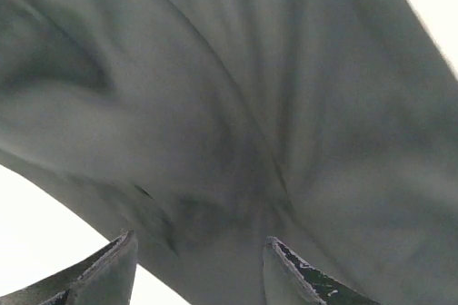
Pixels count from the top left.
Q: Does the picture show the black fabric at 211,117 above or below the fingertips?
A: above
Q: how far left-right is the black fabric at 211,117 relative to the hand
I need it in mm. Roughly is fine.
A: right: 4
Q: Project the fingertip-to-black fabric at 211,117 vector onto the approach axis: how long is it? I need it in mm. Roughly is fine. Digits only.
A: 85
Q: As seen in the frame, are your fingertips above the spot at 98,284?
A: yes
